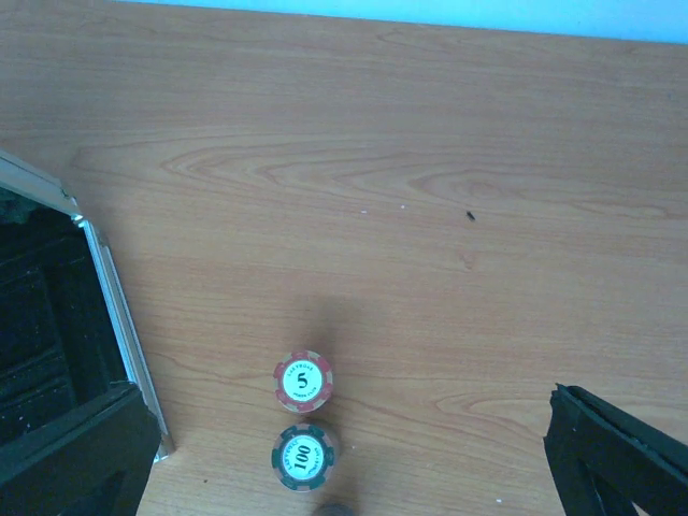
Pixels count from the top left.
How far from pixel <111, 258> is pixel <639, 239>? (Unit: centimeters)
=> 47.4
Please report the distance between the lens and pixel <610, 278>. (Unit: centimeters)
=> 36.9
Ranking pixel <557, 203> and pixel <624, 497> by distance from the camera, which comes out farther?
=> pixel <557, 203>
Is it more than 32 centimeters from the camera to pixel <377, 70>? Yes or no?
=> Yes
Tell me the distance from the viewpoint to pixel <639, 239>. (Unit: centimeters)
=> 38.0
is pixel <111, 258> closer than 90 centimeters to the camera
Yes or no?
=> Yes
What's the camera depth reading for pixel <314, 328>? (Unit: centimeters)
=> 35.7
